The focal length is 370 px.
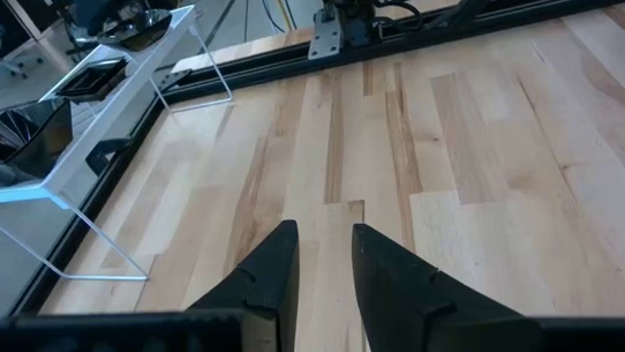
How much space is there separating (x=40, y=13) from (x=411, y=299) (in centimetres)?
515.7

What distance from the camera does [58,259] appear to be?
0.425 meters

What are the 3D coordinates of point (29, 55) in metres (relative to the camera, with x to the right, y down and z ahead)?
(-3.275, -1.387, 4.102)

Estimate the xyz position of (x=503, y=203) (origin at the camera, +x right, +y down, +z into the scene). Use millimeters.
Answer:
(166, 24, 334)

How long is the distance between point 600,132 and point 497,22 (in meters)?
0.236

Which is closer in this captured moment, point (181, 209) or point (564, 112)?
point (564, 112)

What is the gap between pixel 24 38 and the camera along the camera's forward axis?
3.871 m

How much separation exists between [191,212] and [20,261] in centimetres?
198.8

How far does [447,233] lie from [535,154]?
0.123 meters

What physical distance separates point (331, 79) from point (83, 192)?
0.395m

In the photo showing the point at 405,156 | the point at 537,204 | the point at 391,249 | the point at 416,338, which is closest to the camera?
the point at 416,338

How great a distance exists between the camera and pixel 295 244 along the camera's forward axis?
9.1 centimetres

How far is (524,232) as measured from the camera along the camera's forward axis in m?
0.310

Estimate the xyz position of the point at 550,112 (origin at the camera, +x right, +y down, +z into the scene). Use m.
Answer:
(0.245, -0.065, 0.394)

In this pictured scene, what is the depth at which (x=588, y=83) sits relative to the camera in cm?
40.8

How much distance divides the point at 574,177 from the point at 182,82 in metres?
0.603

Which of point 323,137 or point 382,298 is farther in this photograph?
point 323,137

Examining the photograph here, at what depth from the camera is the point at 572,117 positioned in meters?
0.382

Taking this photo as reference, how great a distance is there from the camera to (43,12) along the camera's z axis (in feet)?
12.686

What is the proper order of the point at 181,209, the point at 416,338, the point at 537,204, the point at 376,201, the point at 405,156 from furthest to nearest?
1. the point at 181,209
2. the point at 405,156
3. the point at 376,201
4. the point at 537,204
5. the point at 416,338

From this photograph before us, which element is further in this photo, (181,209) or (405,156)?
(181,209)

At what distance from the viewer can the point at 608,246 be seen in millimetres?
285

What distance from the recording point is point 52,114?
0.299 meters
